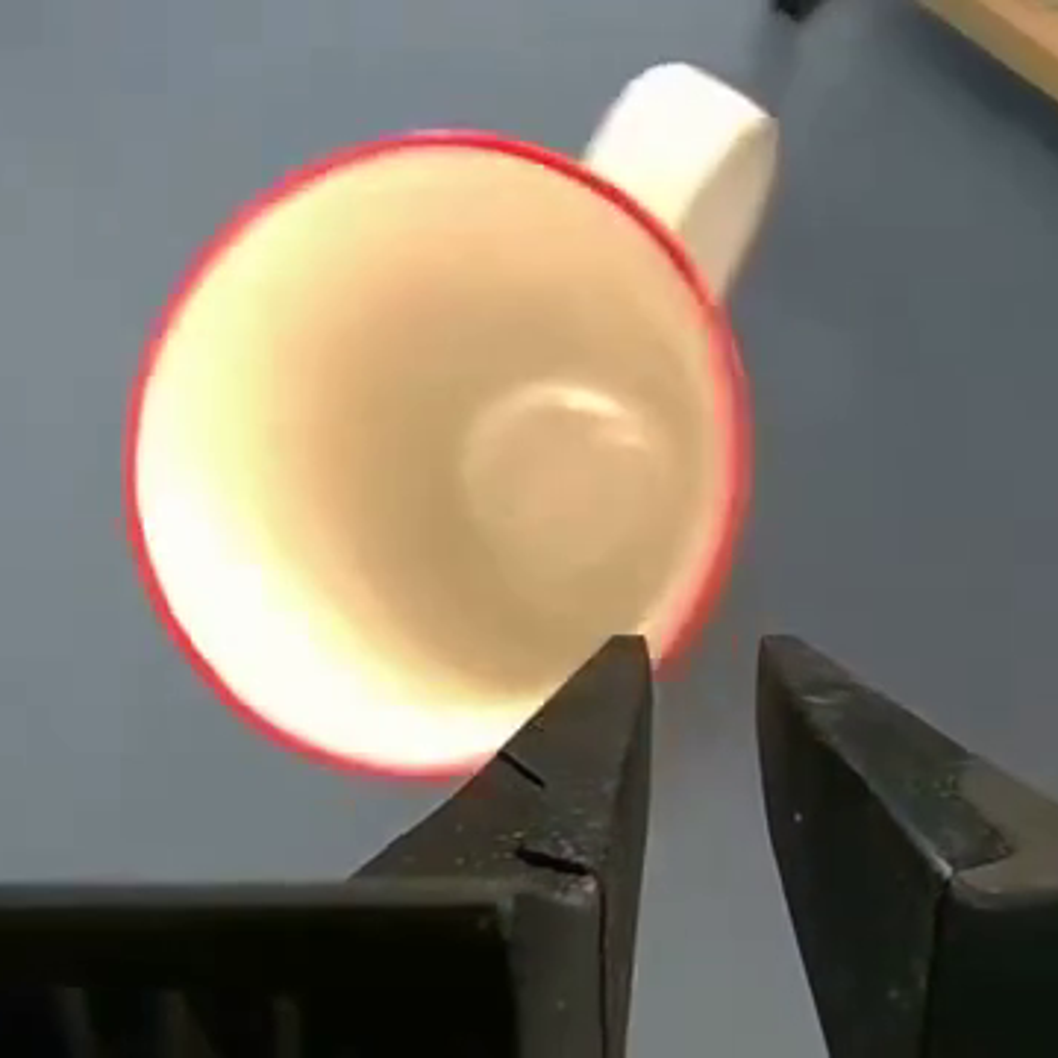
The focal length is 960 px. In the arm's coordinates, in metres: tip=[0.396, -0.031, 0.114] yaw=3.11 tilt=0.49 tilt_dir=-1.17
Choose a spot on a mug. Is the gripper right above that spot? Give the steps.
Mug: at (433, 442)
Going straight down, the gripper lands at: (789, 650)
Error right in the picture: about -0.059 m
Error up in the picture: about 0.040 m
Picture right, in the arm's axes = (cos(yaw), sin(yaw)) = (cos(3.11), sin(3.11)) = (-1.000, 0.032)
Picture up, in the arm's axes = (-sin(yaw), cos(yaw)) = (-0.032, -1.000)
Move = error right * picture right + error up * picture up = -0.059 * (-1.000, 0.032) + 0.040 * (-0.032, -1.000) = (0.058, -0.042) m
Target = tip + move = (0.396, -0.031) + (0.058, -0.042) = (0.454, -0.073) m
Length of the move = sqrt(0.058^2 + (-0.042)^2) = 0.072 m
Lined up (within 0.02 m)? 0.072 >= 0.02, so no
